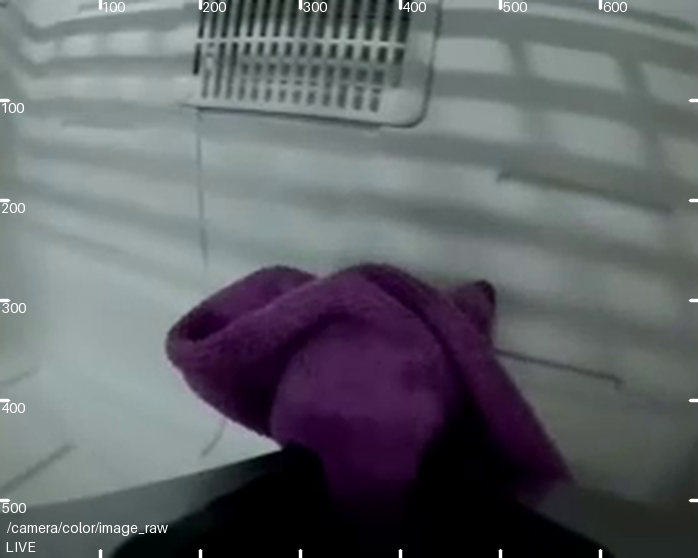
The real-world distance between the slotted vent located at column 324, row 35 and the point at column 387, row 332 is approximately 11 cm.
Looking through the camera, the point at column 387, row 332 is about 9 cm away.
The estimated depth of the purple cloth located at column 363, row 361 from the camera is 9 cm.
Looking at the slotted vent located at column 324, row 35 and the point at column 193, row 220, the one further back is the point at column 193, row 220.
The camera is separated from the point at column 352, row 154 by 13 cm.
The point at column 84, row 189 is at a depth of 17 cm.
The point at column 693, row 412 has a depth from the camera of 11 cm.
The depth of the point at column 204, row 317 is 10 cm.
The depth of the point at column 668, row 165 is 10 cm.
